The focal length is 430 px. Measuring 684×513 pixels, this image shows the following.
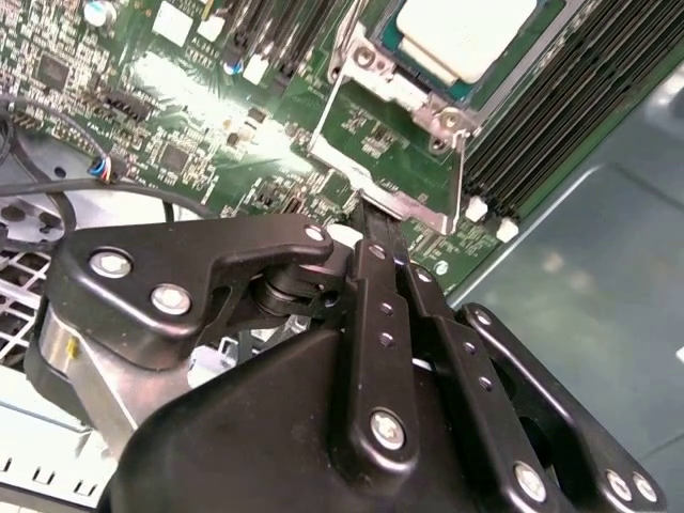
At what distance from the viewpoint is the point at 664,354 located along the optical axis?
0.146 metres

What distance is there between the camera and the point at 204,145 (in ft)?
0.646

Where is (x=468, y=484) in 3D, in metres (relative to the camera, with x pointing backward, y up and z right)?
(-0.069, -0.038, 0.021)

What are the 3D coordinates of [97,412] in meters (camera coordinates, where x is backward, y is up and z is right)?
(-0.068, -0.026, -0.039)

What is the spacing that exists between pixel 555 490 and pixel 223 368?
128 mm

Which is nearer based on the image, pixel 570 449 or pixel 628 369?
pixel 570 449

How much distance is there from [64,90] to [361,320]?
0.180 metres

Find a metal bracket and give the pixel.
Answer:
[355,174]

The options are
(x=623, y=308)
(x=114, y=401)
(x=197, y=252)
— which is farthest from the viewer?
(x=623, y=308)

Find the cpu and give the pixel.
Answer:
(466,32)

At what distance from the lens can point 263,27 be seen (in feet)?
0.546

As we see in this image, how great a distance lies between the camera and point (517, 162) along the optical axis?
200mm

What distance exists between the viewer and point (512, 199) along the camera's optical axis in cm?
20.8

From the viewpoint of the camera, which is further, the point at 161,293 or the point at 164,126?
the point at 164,126

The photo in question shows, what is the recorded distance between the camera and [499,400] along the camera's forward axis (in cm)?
8.2

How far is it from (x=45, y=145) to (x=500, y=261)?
0.781ft

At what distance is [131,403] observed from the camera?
0.210 ft

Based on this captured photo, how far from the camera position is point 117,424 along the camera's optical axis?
0.065 metres

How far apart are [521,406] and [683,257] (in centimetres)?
8.8
